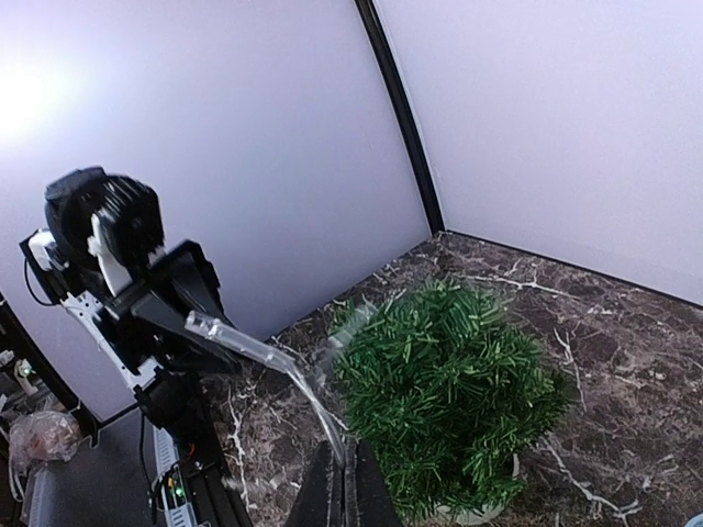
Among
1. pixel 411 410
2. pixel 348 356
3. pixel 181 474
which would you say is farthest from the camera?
pixel 181 474

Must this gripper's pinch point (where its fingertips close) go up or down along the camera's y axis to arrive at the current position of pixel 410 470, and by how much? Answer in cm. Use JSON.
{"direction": "down", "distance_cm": 8.4}

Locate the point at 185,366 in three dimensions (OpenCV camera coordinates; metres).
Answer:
(-0.111, 0.073, 0.246)

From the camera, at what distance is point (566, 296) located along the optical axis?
58.2 centimetres

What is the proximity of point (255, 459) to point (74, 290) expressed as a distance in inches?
14.50

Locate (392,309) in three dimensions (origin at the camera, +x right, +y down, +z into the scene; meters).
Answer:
(0.040, 0.035, 0.290)

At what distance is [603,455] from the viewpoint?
1.075 ft

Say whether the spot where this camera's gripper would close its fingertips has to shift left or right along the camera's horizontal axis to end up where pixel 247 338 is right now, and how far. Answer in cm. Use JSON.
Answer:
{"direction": "left", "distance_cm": 5.8}

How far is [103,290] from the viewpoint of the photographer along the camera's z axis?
265 mm

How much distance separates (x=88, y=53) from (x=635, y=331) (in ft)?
3.505

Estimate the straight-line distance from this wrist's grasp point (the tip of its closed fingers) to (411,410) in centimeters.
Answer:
13.9

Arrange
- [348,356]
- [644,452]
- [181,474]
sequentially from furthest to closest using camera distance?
[181,474] > [644,452] > [348,356]

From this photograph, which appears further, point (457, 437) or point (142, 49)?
point (142, 49)

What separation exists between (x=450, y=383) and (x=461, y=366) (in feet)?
0.073

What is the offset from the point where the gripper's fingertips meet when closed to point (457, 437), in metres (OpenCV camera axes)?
(0.078, 0.065, 0.135)

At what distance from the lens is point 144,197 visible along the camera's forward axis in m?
0.196

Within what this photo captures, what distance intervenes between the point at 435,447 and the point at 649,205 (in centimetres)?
54.9

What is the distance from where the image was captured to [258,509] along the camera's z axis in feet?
1.419

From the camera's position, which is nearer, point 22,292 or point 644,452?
point 644,452

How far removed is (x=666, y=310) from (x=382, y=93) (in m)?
0.769

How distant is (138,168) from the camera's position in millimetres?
640

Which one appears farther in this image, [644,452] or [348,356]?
[644,452]

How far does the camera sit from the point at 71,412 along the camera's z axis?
645 millimetres

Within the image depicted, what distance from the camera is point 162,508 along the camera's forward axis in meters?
0.461

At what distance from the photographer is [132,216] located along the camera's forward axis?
0.635 feet

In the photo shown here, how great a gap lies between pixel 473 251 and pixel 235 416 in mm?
610

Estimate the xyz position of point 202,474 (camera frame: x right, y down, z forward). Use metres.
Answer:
(-0.221, 0.336, 0.509)
